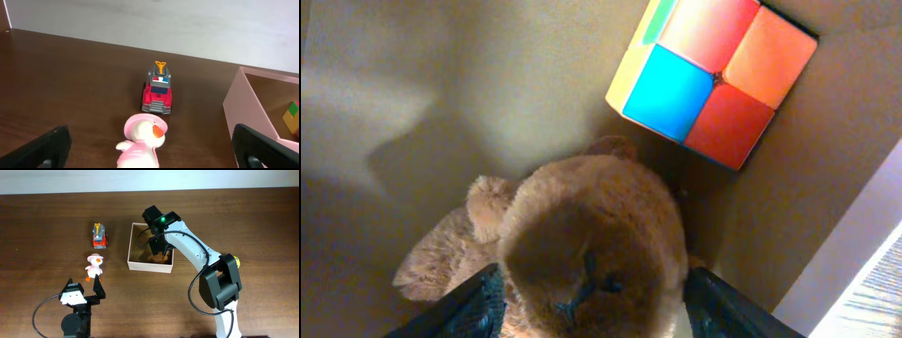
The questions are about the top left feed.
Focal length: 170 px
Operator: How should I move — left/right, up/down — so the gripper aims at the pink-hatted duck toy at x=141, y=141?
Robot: Left 1.4 cm / down 11.2 cm.
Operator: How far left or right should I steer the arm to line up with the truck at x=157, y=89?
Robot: Right 1.0 cm.
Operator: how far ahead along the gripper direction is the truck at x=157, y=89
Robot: 20.3 cm.
